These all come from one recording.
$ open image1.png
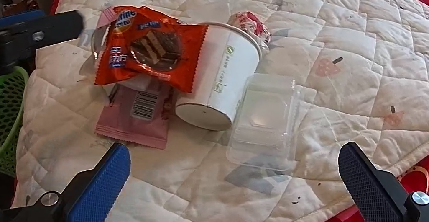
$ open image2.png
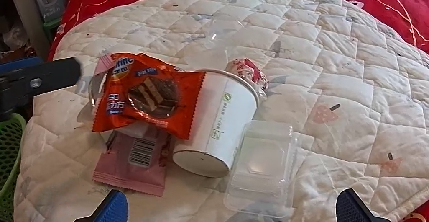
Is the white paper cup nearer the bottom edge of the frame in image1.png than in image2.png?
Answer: no
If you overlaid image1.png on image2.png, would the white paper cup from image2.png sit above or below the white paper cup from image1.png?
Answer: below
